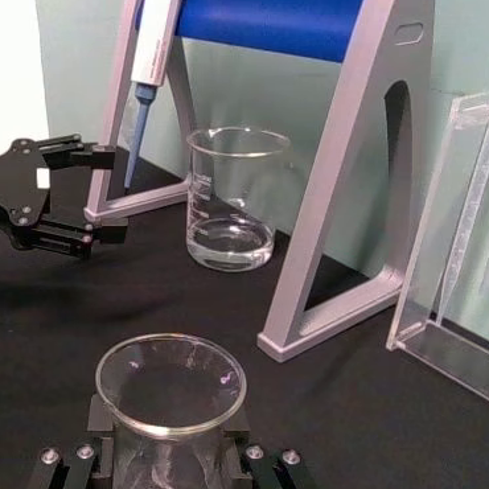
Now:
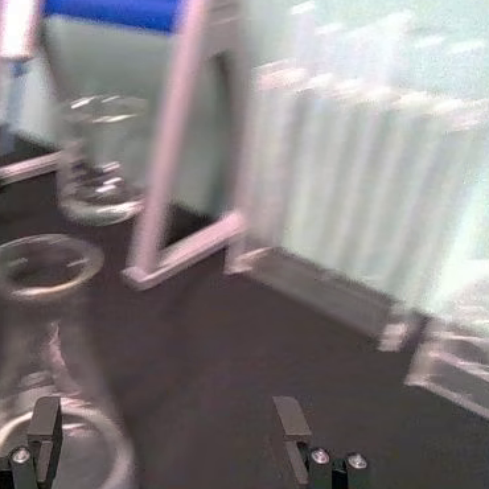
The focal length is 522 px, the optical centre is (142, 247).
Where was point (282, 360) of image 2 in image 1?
out of view
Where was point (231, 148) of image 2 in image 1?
[397, 196]
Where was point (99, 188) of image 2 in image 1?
[227, 229]
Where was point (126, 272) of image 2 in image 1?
[257, 338]
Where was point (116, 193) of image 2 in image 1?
[246, 237]
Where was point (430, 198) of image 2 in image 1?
out of view
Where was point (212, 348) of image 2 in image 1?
[369, 457]
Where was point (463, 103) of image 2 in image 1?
out of view
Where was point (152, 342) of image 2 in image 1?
[291, 440]
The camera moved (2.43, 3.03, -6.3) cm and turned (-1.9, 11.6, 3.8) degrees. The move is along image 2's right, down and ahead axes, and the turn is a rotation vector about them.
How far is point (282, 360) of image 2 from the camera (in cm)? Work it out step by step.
Match in image 1: out of view, so can't triangulate
Depth ≈ 38.3 cm
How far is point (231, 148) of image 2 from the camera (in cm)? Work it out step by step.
Match in image 1: (397, 196)
Lens distortion: small
With the camera's turn undone = (397, 196) rotated by (1.9, -11.6, -3.8) degrees = (273, 170)
Parallax in x = 273 − 231 = 42 px
Pixels from centre = 273 − 142 = 131 px
Depth = (focal length × move right − pixels from centre × move ahead) / parallax = (522 × 2.43 − 131 × (-6.3)) / 42 = (1268.46 − (-825.3)) / 42 = 2093.76 / 42 = 49.9 cm
